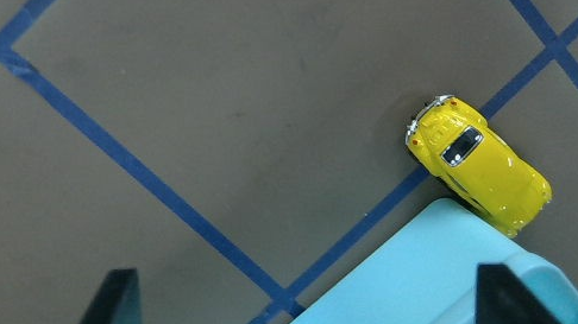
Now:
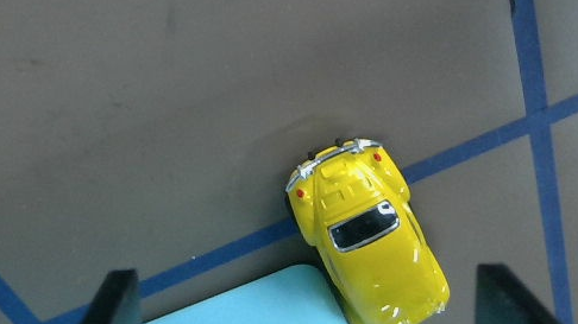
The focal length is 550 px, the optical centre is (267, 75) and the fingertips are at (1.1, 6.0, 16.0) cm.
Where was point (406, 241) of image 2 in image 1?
[496, 150]
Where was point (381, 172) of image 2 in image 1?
[460, 111]
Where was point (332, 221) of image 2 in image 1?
[441, 150]
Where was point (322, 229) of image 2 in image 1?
[437, 158]
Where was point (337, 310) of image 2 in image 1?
[480, 221]
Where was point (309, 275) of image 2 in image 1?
[448, 204]
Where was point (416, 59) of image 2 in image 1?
[454, 36]
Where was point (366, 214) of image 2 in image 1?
[460, 137]
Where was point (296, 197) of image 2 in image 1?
[413, 145]
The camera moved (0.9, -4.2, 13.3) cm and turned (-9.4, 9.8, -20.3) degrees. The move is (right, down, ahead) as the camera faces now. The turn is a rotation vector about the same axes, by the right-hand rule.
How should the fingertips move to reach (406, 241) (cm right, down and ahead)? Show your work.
Match in image 1: (496, 150)
Lens distortion: small
Without the rotation = (496, 150) rotated by (9.4, -9.8, 20.3) degrees = (369, 113)
Parallax in y = 113 − 241 = -128 px
Pixels from centre = 113 − 75 = 38 px
Depth = (focal length × move down − pixels from centre × move ahead) ÷ parallax = (550 × (-4.2) − 38 × 13.3) ÷ (-128) = (-2310 − 505.4) ÷ (-128) = -2815.4 ÷ (-128) = 22.0 cm
Right of the camera = (x − centre x) × depth ÷ focal length = (406 − 267) × 22.0 ÷ 550 = 5.6 cm
Down from the camera = (y − centre y) × depth ÷ focal length = (241 − 75) × 22.0 ÷ 550 = 6.6 cm
From the fingertips = (right, down, depth) − fingertips = (5.6, 6.6, 22.0) − (1.1, 6.0, 16.0) = (4.5, 0.6, 6.0) cm
Between the fingers? no
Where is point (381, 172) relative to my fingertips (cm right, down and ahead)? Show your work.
Match in image 1: (460, 111)
Lens distortion: small
Without the rotation = (460, 111) rotated by (9.4, -9.8, 20.3) degrees = (353, 68)
Parallax in y = 68 − 172 = -104 px
Pixels from centre = 68 − 75 = -7 px
Depth = (focal length × move down − pixels from centre × move ahead) ÷ parallax = (550 × (-4.2) − (-7) × 13.3) ÷ (-104) = (-2310 − (-93.1)) ÷ (-104) = -2216.9 ÷ (-104) = 21.3 cm
Right of the camera = (x − centre x) × depth ÷ focal length = (381 − 267) × 21.3 ÷ 550 = 4.4 cm
Down from the camera = (y − centre y) × depth ÷ focal length = (172 − 75) × 21.3 ÷ 550 = 3.8 cm
From the fingertips = (right, down, depth) − fingertips = (4.4, 3.8, 21.3) − (1.1, 6.0, 16.0) = (3.3, -2.2, 5.3) cm
Between the fingers? no
